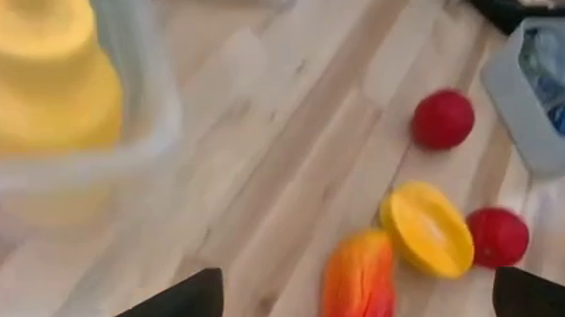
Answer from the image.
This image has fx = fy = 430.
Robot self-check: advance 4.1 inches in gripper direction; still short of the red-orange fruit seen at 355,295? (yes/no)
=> yes
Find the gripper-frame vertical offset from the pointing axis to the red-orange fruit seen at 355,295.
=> 4.7 inches down
